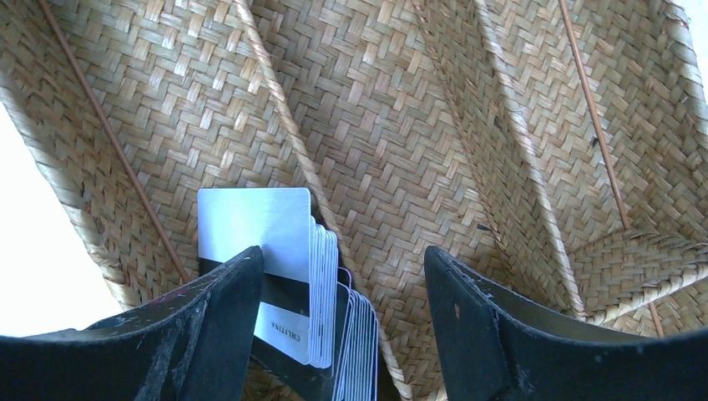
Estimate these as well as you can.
**How much distance separates the camera from the spot at pixel (456,364)?**
0.105 m

**Estimate how far from the lens the spot at pixel (73,200) is.**
0.133 m

**Give me the direct distance from the spot at pixel (104,29) to the spot at pixel (597,304).**
0.276 m

**how far away is the spot at pixel (104,29) from the camera in this shot**
0.173 m

